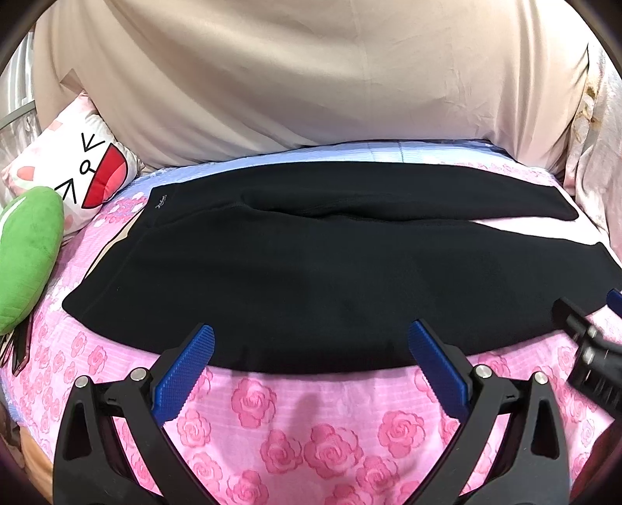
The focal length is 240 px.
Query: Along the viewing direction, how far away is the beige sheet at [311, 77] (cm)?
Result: About 32.7 centimetres from the camera.
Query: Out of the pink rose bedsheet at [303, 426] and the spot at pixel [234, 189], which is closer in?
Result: The pink rose bedsheet at [303, 426] is in front.
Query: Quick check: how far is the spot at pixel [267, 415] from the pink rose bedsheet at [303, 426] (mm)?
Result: 28 millimetres
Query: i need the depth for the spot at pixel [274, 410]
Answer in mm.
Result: Estimated at 144 millimetres.
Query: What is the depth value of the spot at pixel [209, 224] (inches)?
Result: About 11.9 inches from the camera.
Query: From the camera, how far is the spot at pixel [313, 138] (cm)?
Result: Estimated at 47.2 centimetres.
